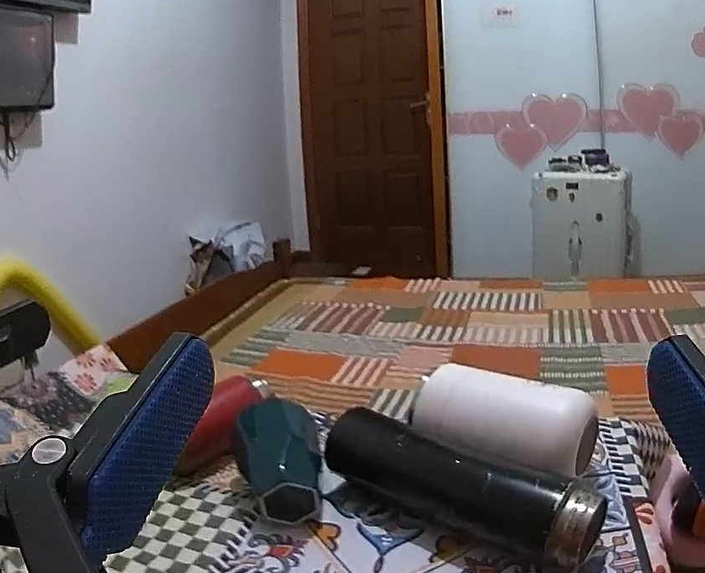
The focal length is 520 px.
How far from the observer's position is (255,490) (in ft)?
1.130

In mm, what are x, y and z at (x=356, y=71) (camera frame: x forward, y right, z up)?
(2750, 2, 1194)

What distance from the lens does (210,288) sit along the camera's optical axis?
126.3 cm

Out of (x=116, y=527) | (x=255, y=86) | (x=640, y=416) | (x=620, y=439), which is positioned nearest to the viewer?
(x=116, y=527)

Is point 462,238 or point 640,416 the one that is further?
point 462,238

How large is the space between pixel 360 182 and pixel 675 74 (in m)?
1.784

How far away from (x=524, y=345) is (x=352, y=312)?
1.500ft

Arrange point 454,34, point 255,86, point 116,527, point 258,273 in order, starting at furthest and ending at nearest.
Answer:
point 255,86 > point 454,34 > point 258,273 > point 116,527

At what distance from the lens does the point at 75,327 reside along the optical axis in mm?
1481

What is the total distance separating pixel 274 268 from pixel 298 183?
1.559 meters

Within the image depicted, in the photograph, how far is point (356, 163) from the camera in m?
2.907

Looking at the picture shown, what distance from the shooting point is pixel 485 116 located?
2.086 metres

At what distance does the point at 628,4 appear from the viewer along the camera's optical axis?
1716 mm

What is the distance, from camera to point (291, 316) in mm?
1323

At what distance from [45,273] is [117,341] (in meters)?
0.682

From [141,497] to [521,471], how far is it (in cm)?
27.0

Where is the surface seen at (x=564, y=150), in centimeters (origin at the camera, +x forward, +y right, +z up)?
(201.2, 88.9, 56.2)

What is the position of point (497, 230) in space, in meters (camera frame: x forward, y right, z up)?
(2.212, 0.634, 0.241)

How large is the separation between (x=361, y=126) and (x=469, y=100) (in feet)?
2.879

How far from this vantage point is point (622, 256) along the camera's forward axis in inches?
67.34

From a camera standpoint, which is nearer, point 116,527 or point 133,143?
point 116,527

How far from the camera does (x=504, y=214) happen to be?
7.161 ft
